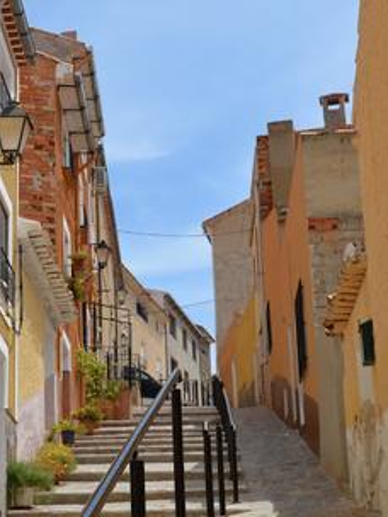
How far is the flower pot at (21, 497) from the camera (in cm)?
1409.4
